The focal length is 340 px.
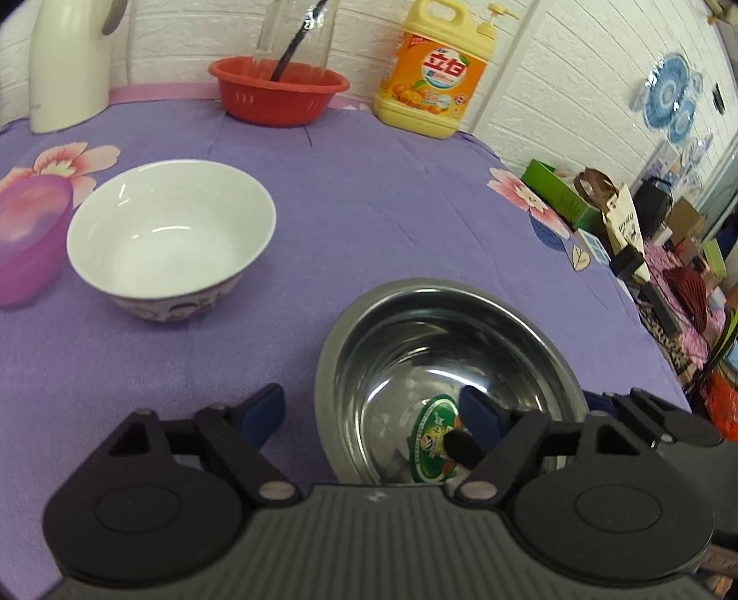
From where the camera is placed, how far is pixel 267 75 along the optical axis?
32.7 cm

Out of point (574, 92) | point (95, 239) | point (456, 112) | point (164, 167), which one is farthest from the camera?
point (574, 92)

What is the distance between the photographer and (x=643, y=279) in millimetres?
639

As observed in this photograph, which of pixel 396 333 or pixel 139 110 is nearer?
pixel 396 333

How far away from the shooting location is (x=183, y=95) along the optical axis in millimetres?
353

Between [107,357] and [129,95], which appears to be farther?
[129,95]

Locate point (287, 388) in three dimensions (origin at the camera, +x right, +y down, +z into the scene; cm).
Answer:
(-4.5, 3.9, 15.9)

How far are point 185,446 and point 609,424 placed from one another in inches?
4.71

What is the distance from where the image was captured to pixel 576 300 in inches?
12.26

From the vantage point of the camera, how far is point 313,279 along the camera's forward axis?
21.2 centimetres

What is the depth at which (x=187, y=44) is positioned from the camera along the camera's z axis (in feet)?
1.08

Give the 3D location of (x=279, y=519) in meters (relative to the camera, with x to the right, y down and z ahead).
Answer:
(-0.018, 0.038, 0.051)

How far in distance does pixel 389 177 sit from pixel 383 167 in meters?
0.02

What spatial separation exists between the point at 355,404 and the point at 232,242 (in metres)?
0.11

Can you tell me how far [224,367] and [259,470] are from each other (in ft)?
0.33

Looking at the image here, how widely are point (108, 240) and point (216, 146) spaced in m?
0.19

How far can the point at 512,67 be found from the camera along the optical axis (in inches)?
20.43

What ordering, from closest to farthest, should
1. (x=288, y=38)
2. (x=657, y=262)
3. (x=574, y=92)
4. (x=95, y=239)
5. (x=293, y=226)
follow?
(x=95, y=239)
(x=293, y=226)
(x=288, y=38)
(x=574, y=92)
(x=657, y=262)

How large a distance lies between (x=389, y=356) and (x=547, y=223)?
36.2 centimetres

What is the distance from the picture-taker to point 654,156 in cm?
86.9

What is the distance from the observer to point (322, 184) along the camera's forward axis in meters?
0.29

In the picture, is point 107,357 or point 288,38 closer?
point 107,357

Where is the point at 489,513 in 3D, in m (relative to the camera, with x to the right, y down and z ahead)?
(0.020, 0.038, 0.053)
